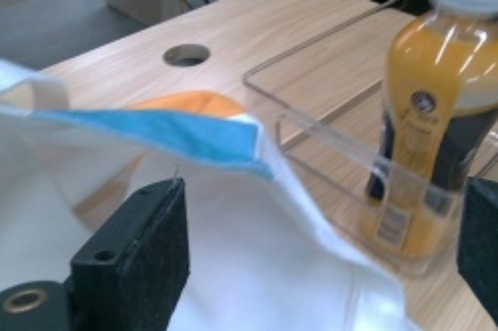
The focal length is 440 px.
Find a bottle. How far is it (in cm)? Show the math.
Location: (452, 59)
Edges: (387, 72), (492, 122)
Size in the image = √((492 - 387)² + (122 - 72)²) = 116 px
Physical size ≈ 5.2 cm
Depth = focal length × physical size / size in the image = 440 × 5.2 / 116 = 19.7 cm
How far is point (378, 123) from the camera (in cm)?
37.8
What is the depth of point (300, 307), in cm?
22.5
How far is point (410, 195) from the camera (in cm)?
22.4
